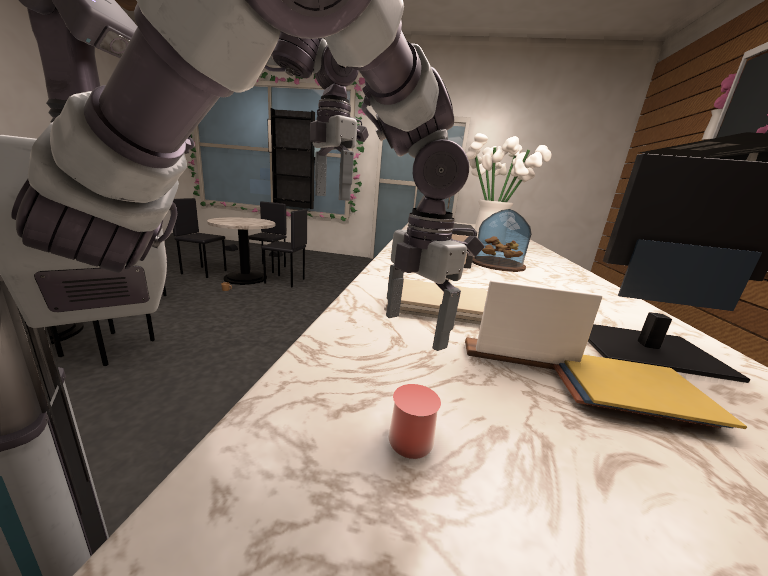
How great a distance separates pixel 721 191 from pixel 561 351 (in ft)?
1.97

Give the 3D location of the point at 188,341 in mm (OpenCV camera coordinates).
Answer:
(-1566, 428, 2445)

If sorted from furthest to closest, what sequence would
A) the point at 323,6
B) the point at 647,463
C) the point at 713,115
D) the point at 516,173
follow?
the point at 713,115 > the point at 516,173 > the point at 647,463 > the point at 323,6

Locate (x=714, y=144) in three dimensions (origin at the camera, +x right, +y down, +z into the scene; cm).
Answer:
(259.8, -112.8, 240.0)

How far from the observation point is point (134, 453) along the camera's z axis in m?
1.46

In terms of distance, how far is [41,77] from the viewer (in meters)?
3.98

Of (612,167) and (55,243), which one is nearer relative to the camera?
(55,243)

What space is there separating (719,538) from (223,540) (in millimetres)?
661

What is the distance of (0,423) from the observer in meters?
0.45

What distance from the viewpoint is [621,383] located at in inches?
27.65

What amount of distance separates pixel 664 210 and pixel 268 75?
19.912 feet

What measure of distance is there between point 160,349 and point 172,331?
29.8 centimetres

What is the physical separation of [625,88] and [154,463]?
653.0 centimetres

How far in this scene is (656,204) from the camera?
83.5 centimetres

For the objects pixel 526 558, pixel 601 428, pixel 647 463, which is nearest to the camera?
pixel 526 558

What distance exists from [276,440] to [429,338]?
1.707 feet

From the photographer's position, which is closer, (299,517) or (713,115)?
(299,517)

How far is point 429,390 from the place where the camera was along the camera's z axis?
21.01 inches

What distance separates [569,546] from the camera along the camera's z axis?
0.40 metres

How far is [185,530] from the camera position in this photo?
37.4 centimetres

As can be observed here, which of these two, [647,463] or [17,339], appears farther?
[647,463]

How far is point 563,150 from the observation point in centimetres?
472.3

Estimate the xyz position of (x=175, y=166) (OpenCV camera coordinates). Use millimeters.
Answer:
(-201, -117, 294)
